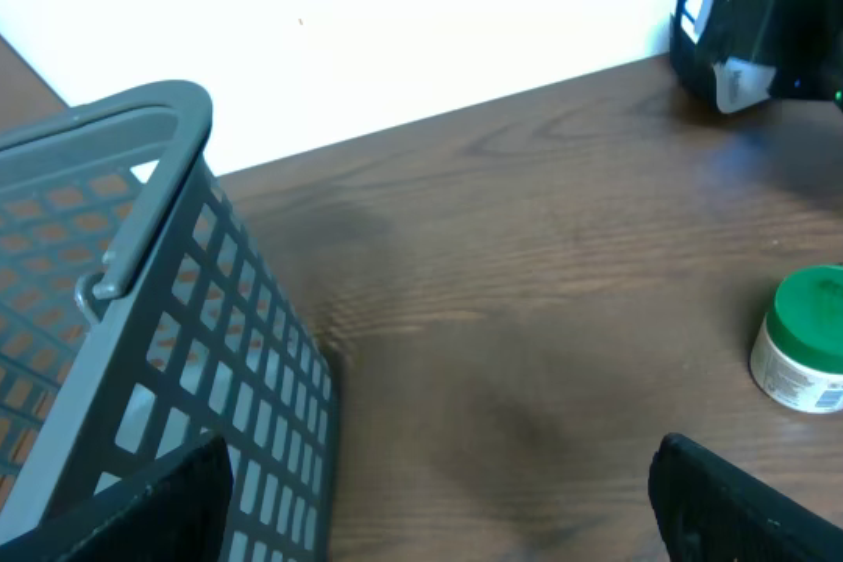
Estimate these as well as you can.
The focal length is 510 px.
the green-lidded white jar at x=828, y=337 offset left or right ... right 9.0 in
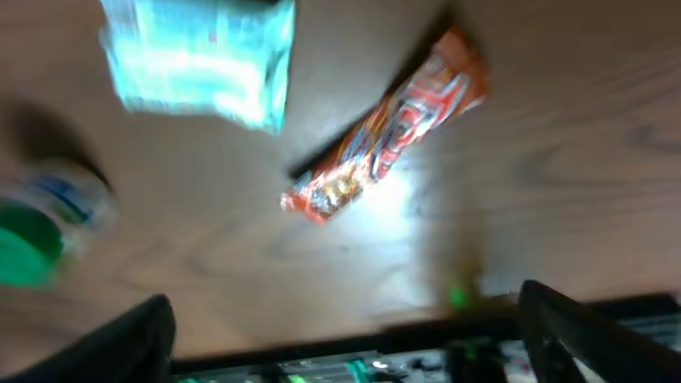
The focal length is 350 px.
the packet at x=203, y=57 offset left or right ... left 3.2 in
